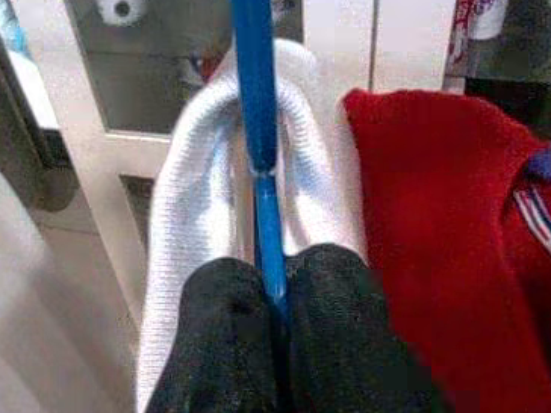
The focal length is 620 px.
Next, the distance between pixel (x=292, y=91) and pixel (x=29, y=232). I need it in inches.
12.0 in
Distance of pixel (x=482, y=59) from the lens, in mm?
623 mm
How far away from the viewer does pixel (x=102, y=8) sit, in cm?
69.6 cm
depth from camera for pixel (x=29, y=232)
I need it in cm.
37.4 cm
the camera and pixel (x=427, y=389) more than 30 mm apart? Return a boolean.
true
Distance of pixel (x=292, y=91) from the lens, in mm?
114 mm
